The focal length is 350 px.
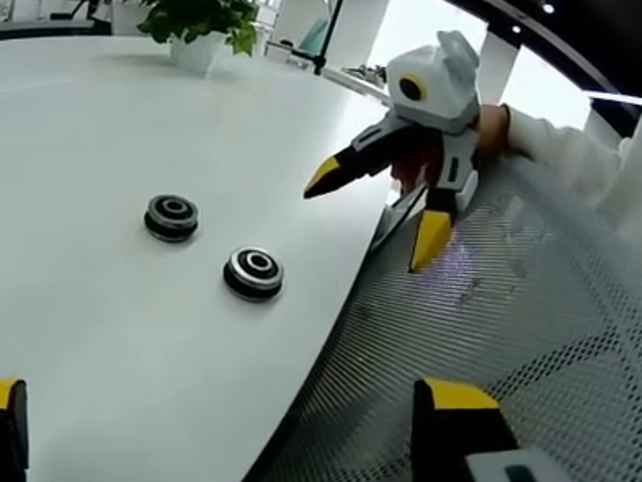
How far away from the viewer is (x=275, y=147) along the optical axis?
20.51 inches

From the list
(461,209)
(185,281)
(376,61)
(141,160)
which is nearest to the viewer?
(185,281)

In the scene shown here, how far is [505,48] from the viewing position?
4110 millimetres

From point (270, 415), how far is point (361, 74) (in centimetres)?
414.2

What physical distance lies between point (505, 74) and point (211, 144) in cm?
544.1

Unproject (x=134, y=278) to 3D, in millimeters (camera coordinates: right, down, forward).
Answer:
(-124, 27, 207)

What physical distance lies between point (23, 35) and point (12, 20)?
0.158 metres

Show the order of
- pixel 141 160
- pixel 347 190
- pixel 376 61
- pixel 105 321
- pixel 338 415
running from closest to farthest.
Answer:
pixel 105 321, pixel 338 415, pixel 141 160, pixel 347 190, pixel 376 61

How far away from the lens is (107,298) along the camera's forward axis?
18.4 cm

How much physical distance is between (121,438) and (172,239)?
0.525ft

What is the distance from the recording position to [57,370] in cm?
13.2

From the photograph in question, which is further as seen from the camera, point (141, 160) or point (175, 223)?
point (141, 160)

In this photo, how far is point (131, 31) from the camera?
1.084 meters

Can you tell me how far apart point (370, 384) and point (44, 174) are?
331mm

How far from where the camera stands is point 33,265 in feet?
0.557

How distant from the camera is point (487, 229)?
0.270m

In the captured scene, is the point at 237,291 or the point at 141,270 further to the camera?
the point at 237,291

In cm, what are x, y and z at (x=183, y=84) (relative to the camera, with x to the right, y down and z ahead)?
(-28.9, -35.0, 66.3)

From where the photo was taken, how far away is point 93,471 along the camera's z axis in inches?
4.14

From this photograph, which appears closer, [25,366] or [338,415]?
[25,366]

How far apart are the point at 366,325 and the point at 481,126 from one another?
211 millimetres

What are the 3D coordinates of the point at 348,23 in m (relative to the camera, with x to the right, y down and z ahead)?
(0.609, -3.253, 4.535)

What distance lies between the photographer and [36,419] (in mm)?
106
